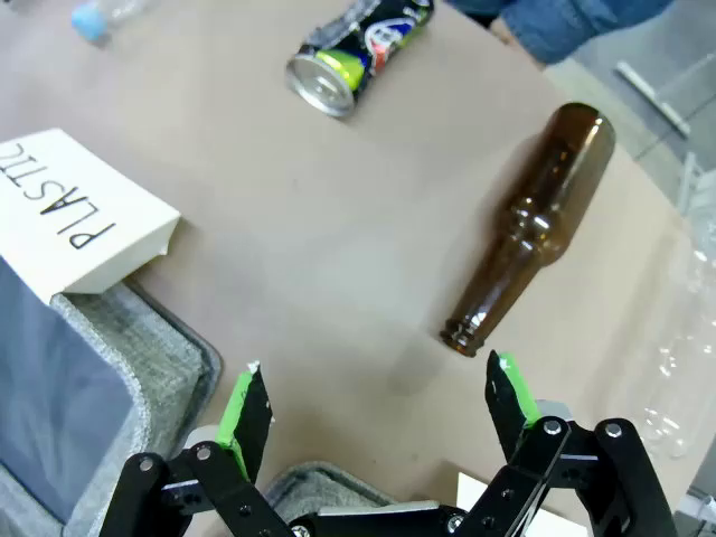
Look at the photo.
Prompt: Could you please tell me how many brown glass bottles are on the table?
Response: One brown bottle

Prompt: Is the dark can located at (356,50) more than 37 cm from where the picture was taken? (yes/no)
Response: no

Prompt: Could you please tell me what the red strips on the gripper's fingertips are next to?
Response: The strips on the gripper's fingertips are actually green, not red.

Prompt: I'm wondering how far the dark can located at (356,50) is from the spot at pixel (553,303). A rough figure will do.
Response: 21 cm

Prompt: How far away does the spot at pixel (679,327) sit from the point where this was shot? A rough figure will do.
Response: 28 cm

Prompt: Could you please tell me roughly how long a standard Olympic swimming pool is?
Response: 50 metres

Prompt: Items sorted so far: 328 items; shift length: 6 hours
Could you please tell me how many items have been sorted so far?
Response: 328 items

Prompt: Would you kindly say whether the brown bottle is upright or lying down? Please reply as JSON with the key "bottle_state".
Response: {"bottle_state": "lying down"}

